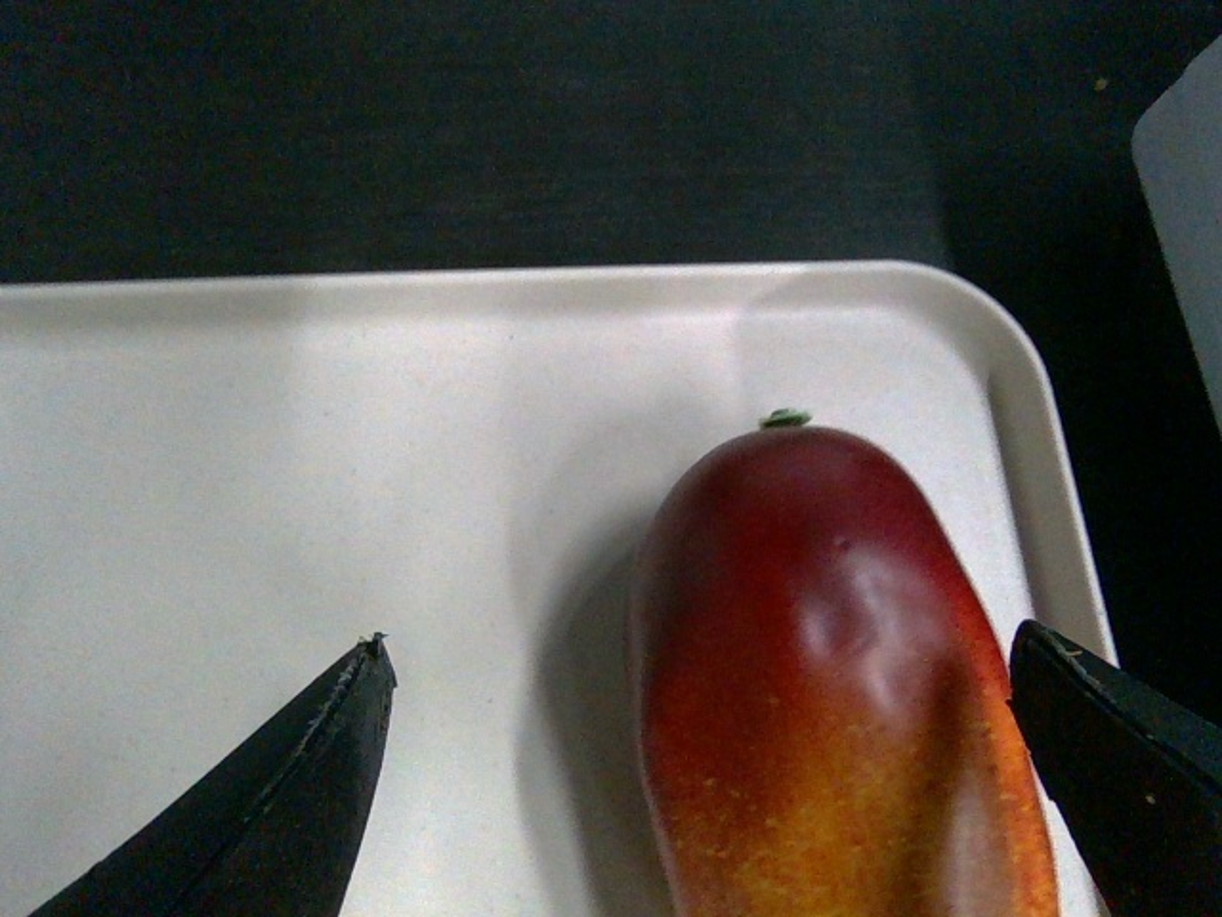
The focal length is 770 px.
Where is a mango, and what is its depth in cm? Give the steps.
Position in the image: (841, 688)
Endpoints: (639, 732), (998, 646)
Size in the image = √((998 - 639)² + (732 - 646)²) = 369 px
Actual size ≈ 5.4 cm
Distance = focal length × actual size / size in the image = 770 × 5.4 / 369 = 11.3 cm
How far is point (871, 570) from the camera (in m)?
0.110
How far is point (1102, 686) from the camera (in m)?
0.083
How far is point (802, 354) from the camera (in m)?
0.178
